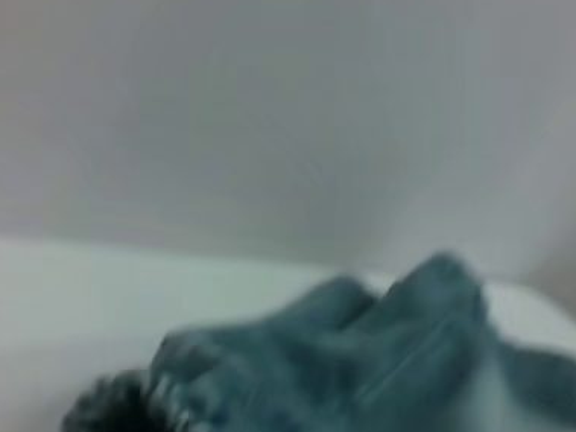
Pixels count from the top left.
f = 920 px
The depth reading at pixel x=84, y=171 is 44.6 cm.
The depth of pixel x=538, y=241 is 83.6 cm.
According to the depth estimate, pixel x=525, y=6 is 59.7 cm from the camera.
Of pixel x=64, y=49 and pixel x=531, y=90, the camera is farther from pixel x=531, y=90.
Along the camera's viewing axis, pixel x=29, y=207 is 43.9 cm out.
